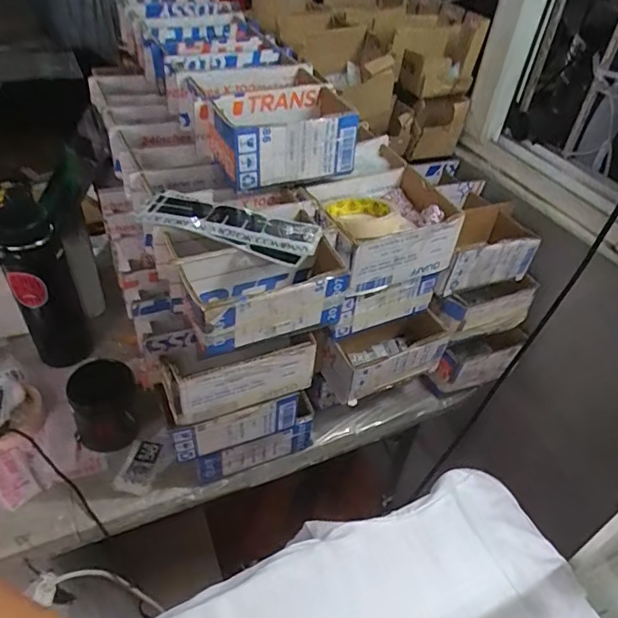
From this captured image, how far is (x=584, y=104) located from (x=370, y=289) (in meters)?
0.51

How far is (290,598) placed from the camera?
1.487ft

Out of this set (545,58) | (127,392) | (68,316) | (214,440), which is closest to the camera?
(214,440)

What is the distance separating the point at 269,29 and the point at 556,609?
2.787 ft

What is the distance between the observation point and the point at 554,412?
0.82m

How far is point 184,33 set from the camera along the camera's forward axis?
2.408ft

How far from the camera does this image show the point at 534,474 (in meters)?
0.84

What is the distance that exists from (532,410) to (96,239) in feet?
3.06

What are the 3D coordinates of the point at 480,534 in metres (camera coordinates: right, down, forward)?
(0.175, 0.230, 0.517)

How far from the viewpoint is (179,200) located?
567mm

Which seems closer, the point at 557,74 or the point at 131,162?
the point at 131,162

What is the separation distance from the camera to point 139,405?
68.1 centimetres

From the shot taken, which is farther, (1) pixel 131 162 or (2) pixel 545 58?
(2) pixel 545 58

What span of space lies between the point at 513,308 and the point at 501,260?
0.09m

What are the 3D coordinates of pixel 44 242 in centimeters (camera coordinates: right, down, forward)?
(-34.1, -8.6, 65.4)

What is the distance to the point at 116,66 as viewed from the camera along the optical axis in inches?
34.49

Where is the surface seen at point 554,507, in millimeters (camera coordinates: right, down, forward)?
(396, 320, 820)

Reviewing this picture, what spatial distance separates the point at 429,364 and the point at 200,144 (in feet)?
1.40

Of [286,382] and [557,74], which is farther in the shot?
[557,74]

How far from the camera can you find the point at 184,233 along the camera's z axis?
0.53 meters

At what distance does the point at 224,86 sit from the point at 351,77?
0.25m

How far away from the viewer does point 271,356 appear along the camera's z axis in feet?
1.72

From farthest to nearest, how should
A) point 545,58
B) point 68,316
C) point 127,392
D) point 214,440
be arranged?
point 545,58 → point 68,316 → point 127,392 → point 214,440
